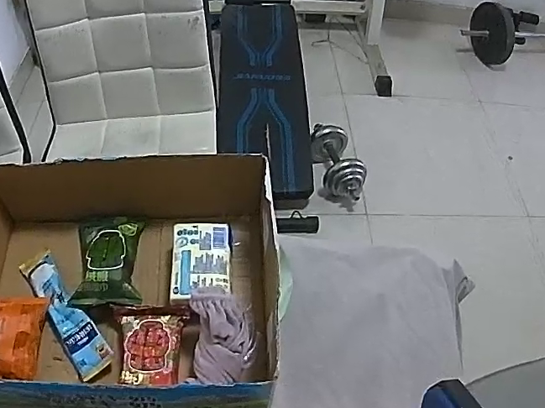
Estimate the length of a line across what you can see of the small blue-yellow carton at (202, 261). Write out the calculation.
True size ≈ 6.1 cm
Endpoints: (172, 261), (229, 262)
Size in pixels = √((229 − 172)² + (262 − 261)²) = 57 px
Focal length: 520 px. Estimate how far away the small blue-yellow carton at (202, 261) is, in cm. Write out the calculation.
Distance from the camera = focal length × true size / size in pixels = 520 × 6.1 / 57 = 55.6 cm
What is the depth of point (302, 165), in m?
1.516
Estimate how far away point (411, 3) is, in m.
2.081
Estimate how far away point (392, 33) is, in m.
2.112
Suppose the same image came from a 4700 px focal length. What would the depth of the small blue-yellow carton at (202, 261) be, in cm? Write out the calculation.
Distance from the camera = focal length × true size / size in pixels = 4700 × 6.1 / 57 = 503.0 cm
